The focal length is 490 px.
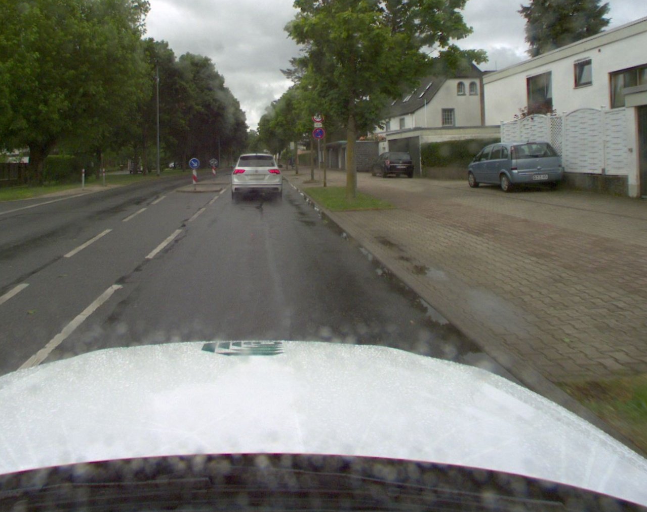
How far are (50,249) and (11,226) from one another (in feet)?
11.7

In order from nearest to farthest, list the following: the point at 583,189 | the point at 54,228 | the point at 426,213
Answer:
the point at 54,228
the point at 426,213
the point at 583,189

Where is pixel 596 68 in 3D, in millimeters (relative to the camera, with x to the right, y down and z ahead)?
(12509, -8734, 24273)

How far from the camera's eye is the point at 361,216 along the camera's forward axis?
1210cm

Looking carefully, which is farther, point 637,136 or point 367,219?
point 637,136

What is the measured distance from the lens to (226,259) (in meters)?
7.13

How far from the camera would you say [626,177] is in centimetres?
1447

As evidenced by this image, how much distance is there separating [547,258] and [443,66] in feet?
33.2

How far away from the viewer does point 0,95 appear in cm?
1771

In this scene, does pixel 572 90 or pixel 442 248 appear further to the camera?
pixel 572 90

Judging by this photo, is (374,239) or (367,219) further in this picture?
(367,219)

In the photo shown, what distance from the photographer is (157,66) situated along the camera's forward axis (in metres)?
34.5

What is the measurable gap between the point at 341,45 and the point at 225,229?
7.04 meters

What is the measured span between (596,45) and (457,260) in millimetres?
22084

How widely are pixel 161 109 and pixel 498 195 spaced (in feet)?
103

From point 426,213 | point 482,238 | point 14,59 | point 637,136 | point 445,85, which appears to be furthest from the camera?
point 445,85

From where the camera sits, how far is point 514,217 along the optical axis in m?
11.1

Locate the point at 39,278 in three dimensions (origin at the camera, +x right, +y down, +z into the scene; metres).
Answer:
(-3.50, 0.31, 5.72)

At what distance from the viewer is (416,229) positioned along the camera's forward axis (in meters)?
9.97

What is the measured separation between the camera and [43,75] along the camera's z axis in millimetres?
22547

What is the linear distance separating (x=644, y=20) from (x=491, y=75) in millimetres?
13249

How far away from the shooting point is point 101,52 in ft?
77.0

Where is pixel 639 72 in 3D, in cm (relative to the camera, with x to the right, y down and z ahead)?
(1292, -770, 2206)
